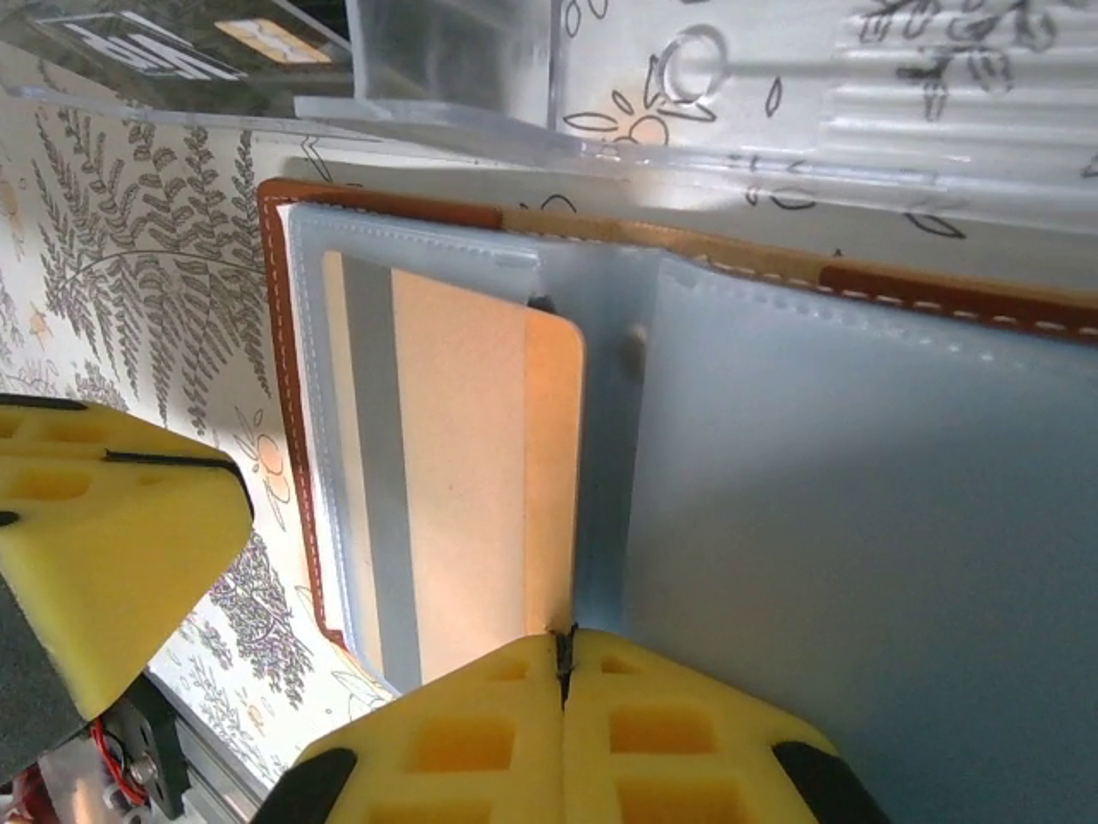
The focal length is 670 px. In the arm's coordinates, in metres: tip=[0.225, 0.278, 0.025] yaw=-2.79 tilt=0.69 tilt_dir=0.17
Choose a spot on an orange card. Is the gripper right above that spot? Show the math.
Orange card: at (464, 464)
Going straight down, the gripper lands at: (618, 618)
Error right in the image ≈ -0.017 m
Error up in the image ≈ 0.026 m
Image right, in the arm's axes = (cos(yaw), sin(yaw)) = (cos(-2.79), sin(-2.79)) = (-0.939, -0.344)
Image up, in the arm's axes = (-sin(yaw), cos(yaw)) = (0.344, -0.939)
Move = error right × image right + error up × image up = -0.017 × (-0.939, -0.344) + 0.026 × (0.344, -0.939) = (0.025, -0.019) m
Goal = tip + move = (0.225, 0.278) + (0.025, -0.019) = (0.250, 0.259) m
Distance to move = √(0.025² + (-0.019)²) = 0.031 m
Lined up (within 0.02 m)? 0.031 ≥ 0.02, so no
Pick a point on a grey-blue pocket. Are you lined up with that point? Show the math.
Grey-blue pocket: at (858, 517)
Going straight down, the gripper lands at: (618, 618)
Error right in the image ≈ 0.035 m
Error up in the image ≈ 0.033 m
Image right, in the arm's axes = (cos(yaw), sin(yaw)) = (cos(-2.79), sin(-2.79)) = (-0.939, -0.344)
Image up, in the arm's axes = (-sin(yaw), cos(yaw)) = (0.344, -0.939)
Move = error right × image right + error up × image up = 0.035 × (-0.939, -0.344) + 0.033 × (0.344, -0.939) = (-0.022, -0.043) m
Goal = tip + move = (0.225, 0.278) + (-0.022, -0.043) = (0.203, 0.235) m
Distance to move = √((-0.022)² + (-0.043)²) = 0.048 m
Lined up (within 0.02 m)? 0.048 ≥ 0.02, so no
